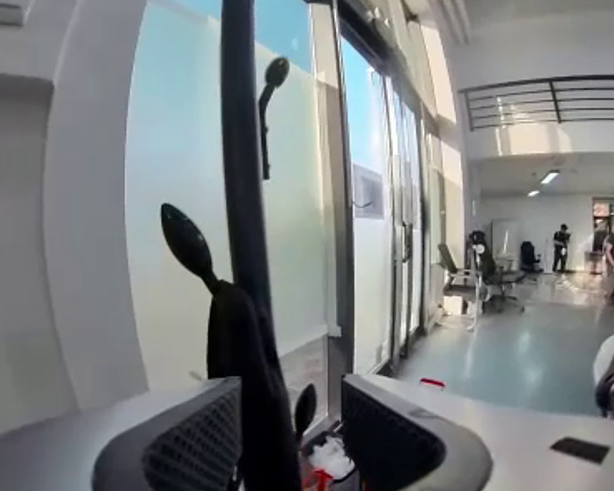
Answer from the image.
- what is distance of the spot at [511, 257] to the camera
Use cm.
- 401.5 cm
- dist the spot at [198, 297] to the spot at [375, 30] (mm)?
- 2072 mm
